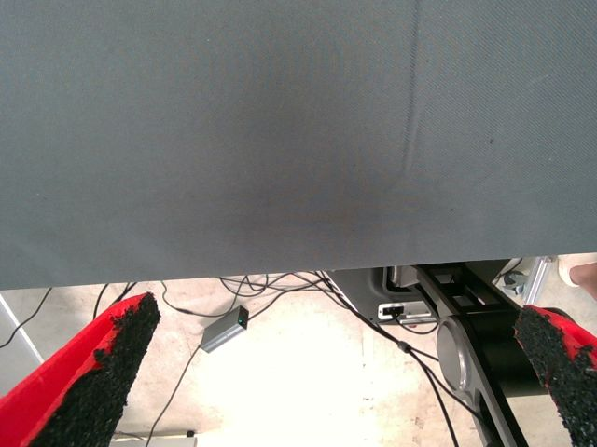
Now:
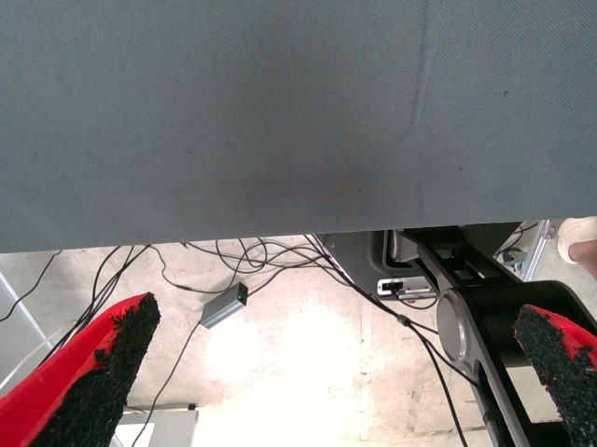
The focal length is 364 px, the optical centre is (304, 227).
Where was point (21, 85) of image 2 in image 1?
[36, 135]
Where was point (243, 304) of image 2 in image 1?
[244, 327]
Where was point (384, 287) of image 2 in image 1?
[385, 311]
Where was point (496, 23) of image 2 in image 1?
[479, 79]
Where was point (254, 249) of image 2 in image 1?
hidden
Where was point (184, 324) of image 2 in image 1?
[184, 348]
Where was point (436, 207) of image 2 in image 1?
[428, 245]
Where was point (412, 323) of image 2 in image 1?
[413, 350]
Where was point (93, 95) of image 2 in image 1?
[102, 144]
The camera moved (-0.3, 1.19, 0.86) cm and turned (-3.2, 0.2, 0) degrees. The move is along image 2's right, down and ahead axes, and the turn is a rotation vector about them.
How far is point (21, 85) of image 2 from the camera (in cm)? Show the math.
Same point in image 1: (36, 135)
Lens distortion: small
Corrected for the turn = (36, 135) rotated by (3.2, -0.2, 0) degrees = (30, 113)
Parallax in y = 113 - 85 = 28 px
Pixels from centre = 113 - 227 = -114 px
Depth = (focal length * move down - pixels from centre * move ahead) / parallax = (364 * 1.19 - (-114) * 0.86) / 28 = (433.16 - (-98.04)) / 28 = 531.2 / 28 = 19.0 cm
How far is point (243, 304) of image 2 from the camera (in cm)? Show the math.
Same point in image 1: (244, 327)
Lens distortion: small
Corrected for the turn = (244, 327) rotated by (3.2, -0.2, 0) degrees = (244, 305)
Parallax in x = 244 - 243 = 1 px, too small to triangulate
Depth by eye ~ 138.0 cm
